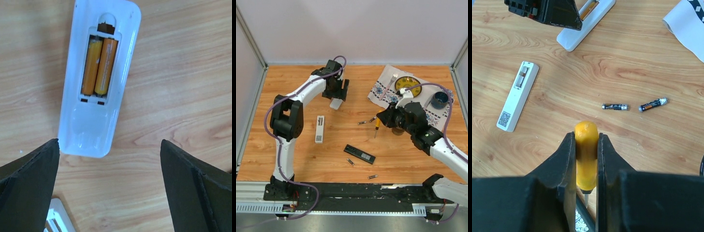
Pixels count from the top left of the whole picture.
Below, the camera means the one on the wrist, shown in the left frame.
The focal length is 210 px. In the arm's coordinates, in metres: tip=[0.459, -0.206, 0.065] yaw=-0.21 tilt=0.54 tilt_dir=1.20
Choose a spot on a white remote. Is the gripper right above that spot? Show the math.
White remote: at (96, 121)
Where the gripper would land: (106, 125)
Error right in the picture ≈ -0.008 m
Error up in the picture ≈ 0.004 m
Picture right, in the arm's axes = (cos(yaw), sin(yaw)) = (cos(-0.21), sin(-0.21)) = (0.978, -0.208)
Picture up, in the arm's axes = (-sin(yaw), cos(yaw)) = (0.208, 0.978)
Move = error right × picture right + error up × picture up = -0.008 × (0.978, -0.208) + 0.004 × (0.208, 0.978) = (-0.007, 0.006) m
New position = tip + move = (0.459, -0.206) + (-0.007, 0.006) = (0.452, -0.200) m
Distance to move = √((-0.007)² + 0.006²) = 0.009 m
Lined up (within 0.02 m)? 0.009 < 0.02, so yes
